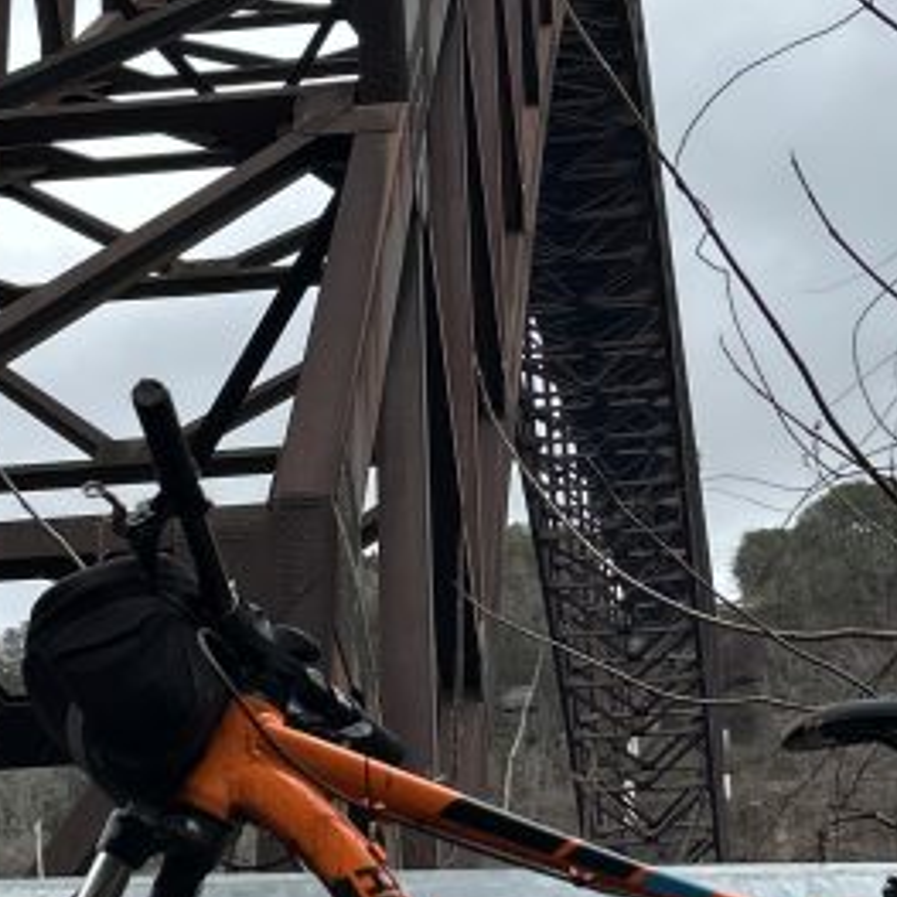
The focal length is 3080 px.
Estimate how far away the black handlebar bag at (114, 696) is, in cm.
293.8
